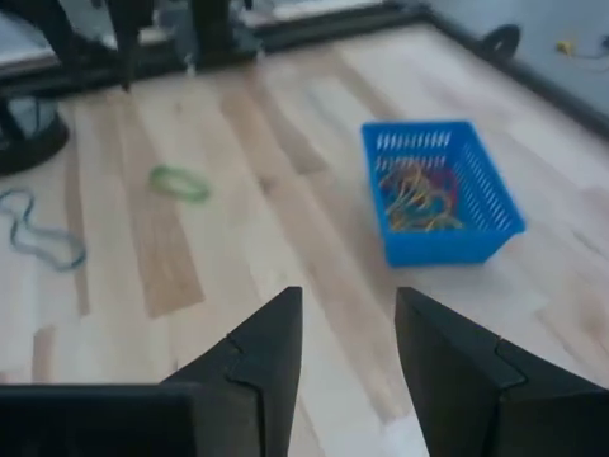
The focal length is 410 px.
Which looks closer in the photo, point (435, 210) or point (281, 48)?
point (435, 210)

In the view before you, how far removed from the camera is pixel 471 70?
60.1 centimetres

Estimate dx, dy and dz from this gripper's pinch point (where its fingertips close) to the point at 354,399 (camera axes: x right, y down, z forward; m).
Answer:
(0.023, 0.101, 0.181)

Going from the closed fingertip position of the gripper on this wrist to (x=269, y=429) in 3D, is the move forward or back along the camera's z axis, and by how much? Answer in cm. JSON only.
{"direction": "back", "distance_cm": 4.4}

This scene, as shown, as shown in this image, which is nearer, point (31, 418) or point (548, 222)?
point (31, 418)

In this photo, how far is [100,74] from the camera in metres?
0.578

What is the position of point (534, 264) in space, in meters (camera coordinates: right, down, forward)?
(0.207, 0.032, 0.365)

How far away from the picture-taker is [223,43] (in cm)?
61.8

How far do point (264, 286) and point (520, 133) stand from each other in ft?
1.206

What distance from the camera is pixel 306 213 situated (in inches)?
16.23

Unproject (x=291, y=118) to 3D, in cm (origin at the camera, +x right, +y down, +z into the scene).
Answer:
(-1.7, -13.9, 52.6)

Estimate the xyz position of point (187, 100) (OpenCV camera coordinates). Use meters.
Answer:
(-0.158, -0.172, 0.559)

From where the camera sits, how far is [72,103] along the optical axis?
0.562 m

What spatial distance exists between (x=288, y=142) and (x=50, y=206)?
0.869 feet

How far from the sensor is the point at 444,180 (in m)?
0.429

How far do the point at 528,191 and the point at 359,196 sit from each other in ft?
0.585

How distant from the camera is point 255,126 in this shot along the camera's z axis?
20.34 inches

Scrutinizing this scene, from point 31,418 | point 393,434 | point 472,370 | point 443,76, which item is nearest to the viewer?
point 31,418

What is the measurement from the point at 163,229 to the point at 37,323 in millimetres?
129

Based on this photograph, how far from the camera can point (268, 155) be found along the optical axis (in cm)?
47.7

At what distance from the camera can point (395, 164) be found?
437mm

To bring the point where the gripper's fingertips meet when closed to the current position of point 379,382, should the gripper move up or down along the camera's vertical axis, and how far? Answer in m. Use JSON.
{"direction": "down", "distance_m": 0.093}

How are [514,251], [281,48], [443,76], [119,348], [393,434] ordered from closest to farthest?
[393,434] < [119,348] < [514,251] < [443,76] < [281,48]

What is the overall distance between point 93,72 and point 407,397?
0.577m

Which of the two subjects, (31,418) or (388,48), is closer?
(31,418)

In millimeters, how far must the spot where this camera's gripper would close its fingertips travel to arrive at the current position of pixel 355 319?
232

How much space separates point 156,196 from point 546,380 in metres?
0.424
